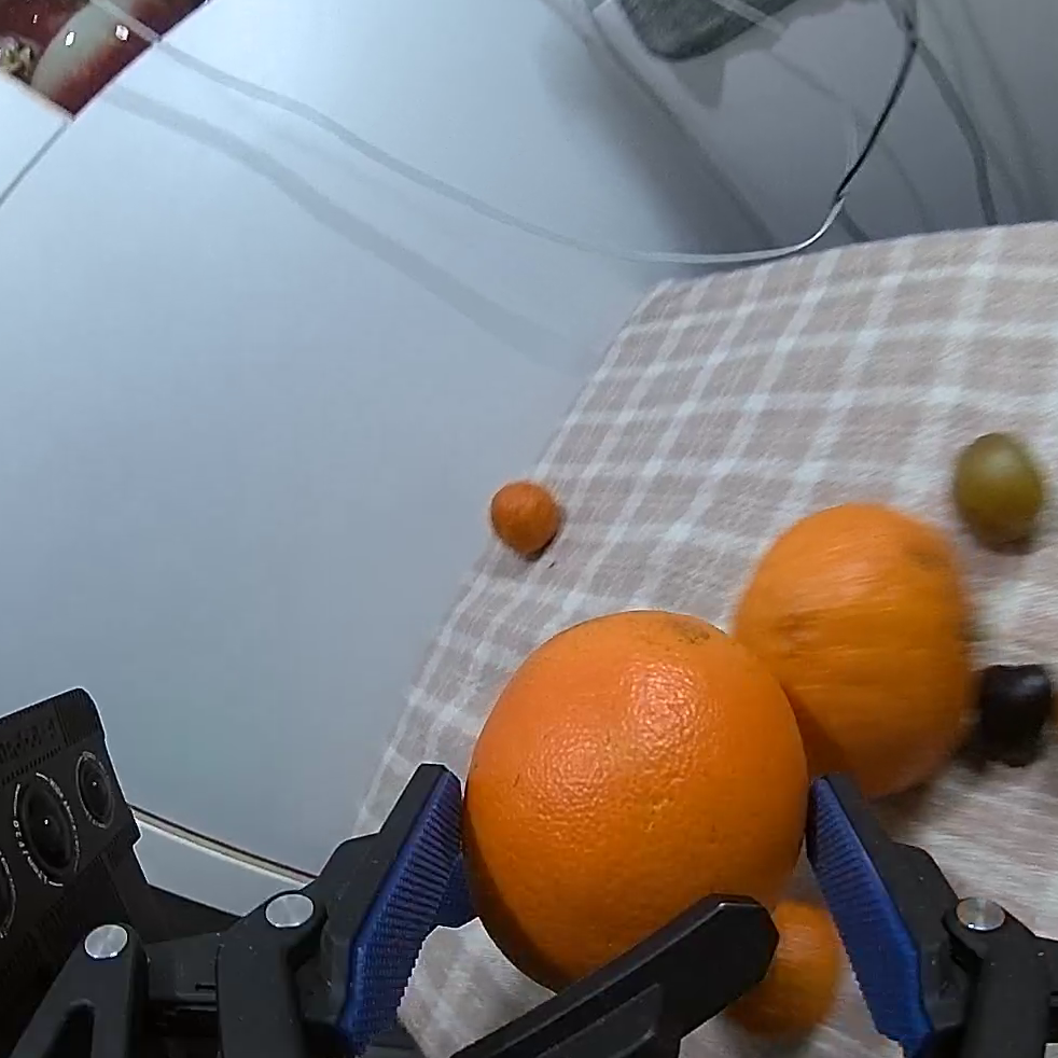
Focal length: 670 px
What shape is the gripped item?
Round, like a ball
How far away from the viewer does the dark fruit at (1014, 707) sit? (in centimeters) No need to be exact. Answer in JSON.
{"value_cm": 14}
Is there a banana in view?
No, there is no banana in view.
How much is the width of the lone mandarin at (525, 517)? (in centimeters) No need to be exact. Answer in JSON.
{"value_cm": 4}
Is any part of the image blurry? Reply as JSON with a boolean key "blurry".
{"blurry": true}
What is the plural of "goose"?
The plural of "goose" is "geese".
Camera-wise, the large orange at (631, 782) or the greenish fruit at (1000, 486), which is closer? Answer in JSON.
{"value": "large orange"}
